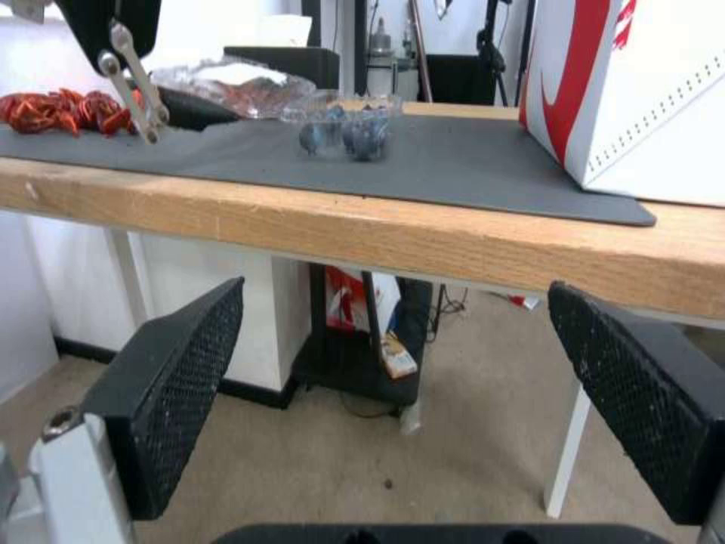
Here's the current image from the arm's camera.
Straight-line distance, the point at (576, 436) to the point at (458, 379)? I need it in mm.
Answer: 517 mm
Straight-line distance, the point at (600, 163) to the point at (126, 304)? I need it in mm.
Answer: 1273 mm
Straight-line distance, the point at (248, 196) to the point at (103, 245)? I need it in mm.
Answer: 1284 mm
